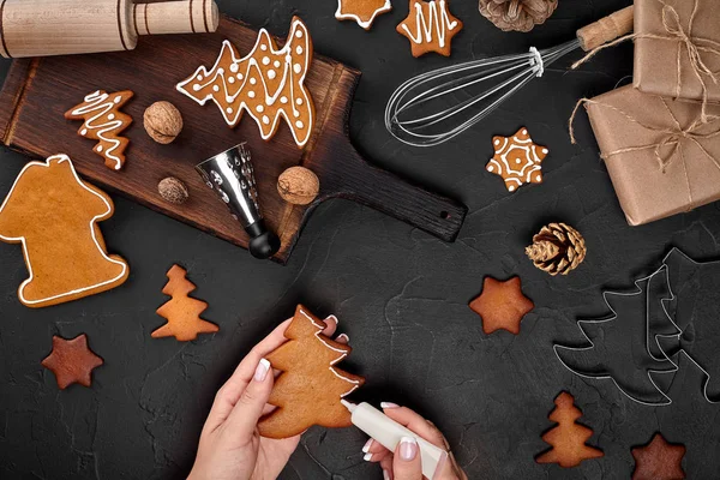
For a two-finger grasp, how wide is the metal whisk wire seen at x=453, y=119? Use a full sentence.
The true width of the metal whisk wire seen at x=453, y=119 is 5.6 centimetres.
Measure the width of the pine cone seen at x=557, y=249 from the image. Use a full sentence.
The true width of the pine cone seen at x=557, y=249 is 4.4 centimetres.
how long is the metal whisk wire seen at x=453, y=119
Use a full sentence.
Tip to tip, the metal whisk wire seen at x=453, y=119 measures about 18.8 centimetres.
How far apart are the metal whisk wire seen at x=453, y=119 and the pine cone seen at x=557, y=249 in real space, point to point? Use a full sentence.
distance from the metal whisk wire seen at x=453, y=119 to the pine cone seen at x=557, y=249 is roughly 14.7 centimetres
